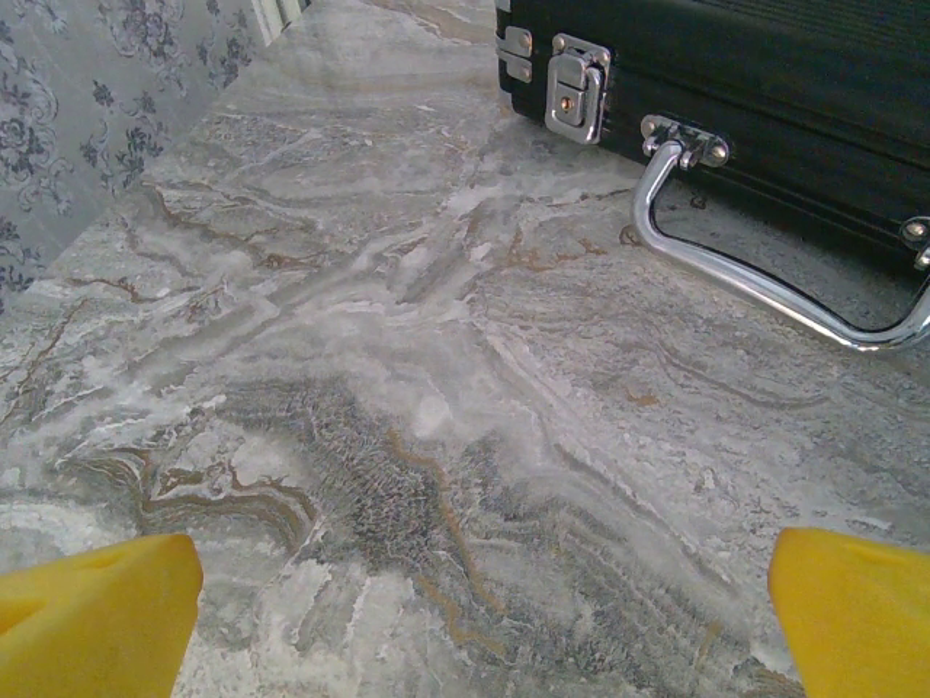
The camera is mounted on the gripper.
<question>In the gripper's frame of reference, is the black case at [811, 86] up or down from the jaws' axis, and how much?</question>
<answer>Up by 2.8 inches</answer>
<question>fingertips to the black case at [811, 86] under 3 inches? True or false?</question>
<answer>False</answer>
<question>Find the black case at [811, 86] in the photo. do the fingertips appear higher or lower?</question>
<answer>Lower</answer>
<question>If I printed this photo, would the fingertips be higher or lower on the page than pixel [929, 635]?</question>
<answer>Higher</answer>
